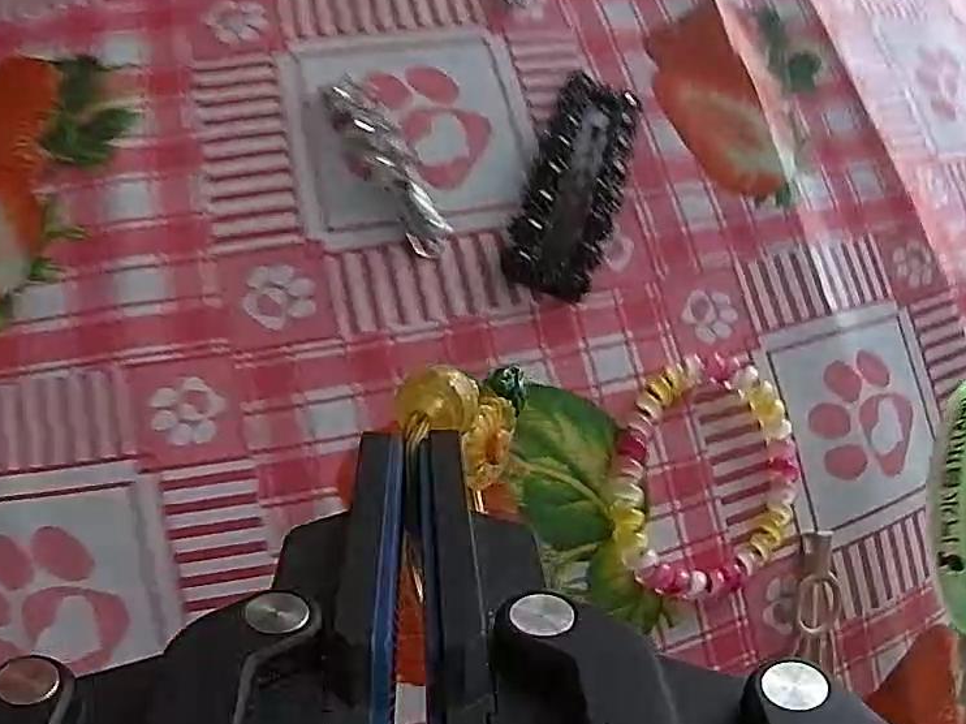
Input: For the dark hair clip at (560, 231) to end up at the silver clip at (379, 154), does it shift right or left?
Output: left
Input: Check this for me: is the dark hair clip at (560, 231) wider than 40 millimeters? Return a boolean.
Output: false
